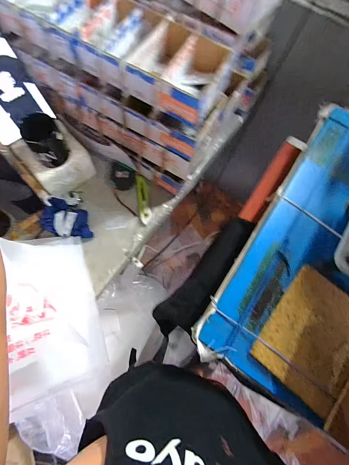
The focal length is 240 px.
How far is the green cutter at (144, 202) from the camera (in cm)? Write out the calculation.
Edge pixels: (138, 174), (145, 225)
True size across the view ~ 15.5 cm
Apparent size = sqrt((145 - 138)**2 + (225 - 174)**2) = 51 px
Distance from the camera = focal length * true size / apparent size = 240 * 15.5 / 51 = 72.9 cm
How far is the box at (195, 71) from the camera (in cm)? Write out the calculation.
Edge pixels: (214, 41), (177, 116)
True size across the view ~ 17.5 cm
Apparent size = sqrt((214 - 177)**2 + (116 - 41)**2) = 84 px
Distance from the camera = focal length * true size / apparent size = 240 * 17.5 / 84 = 50.0 cm
